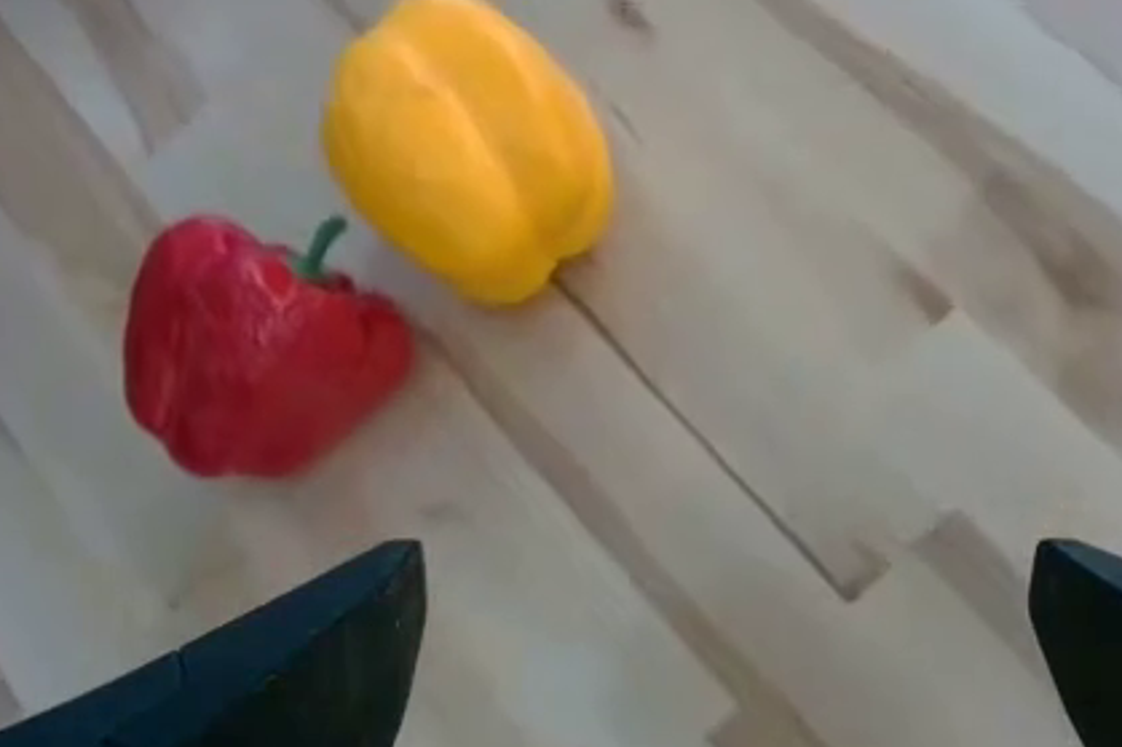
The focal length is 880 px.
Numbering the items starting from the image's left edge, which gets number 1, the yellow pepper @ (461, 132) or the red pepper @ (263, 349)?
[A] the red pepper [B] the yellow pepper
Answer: [A]
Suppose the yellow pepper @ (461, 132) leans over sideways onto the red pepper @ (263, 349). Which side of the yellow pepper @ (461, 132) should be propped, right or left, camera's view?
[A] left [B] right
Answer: [A]
